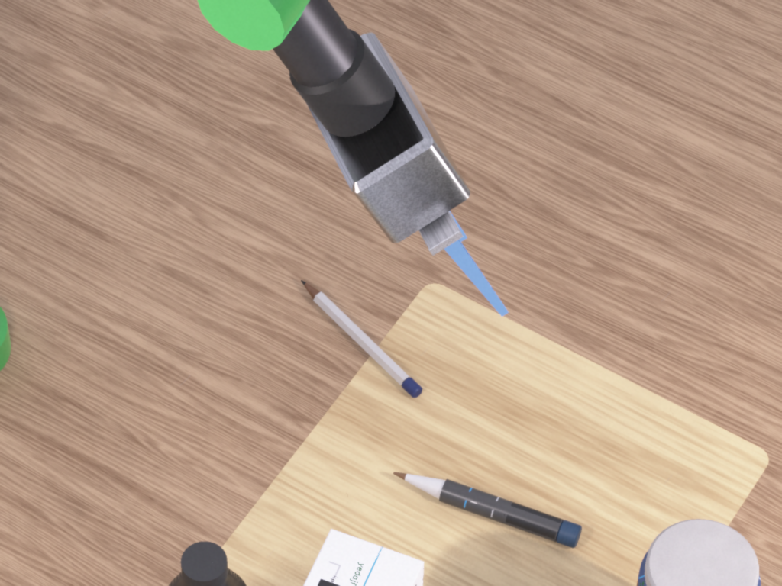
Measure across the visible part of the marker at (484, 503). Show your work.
True size ≈ 14.5 cm
Edge pixels: (393, 472), (579, 537)
Size in pixels = √((579 - 393)² + (537 - 472)²) = 197 px
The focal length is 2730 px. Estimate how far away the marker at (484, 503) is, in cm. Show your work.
Depth = focal length · true size / size in pixels = 2730 · 14.5 / 197 = 200.9 cm
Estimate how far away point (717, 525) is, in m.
1.822
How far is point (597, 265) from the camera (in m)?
2.123
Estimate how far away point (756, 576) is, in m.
1.800
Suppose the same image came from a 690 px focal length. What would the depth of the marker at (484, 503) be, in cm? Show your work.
Depth = focal length · true size / size in pixels = 690 · 14.5 / 197 = 50.8 cm
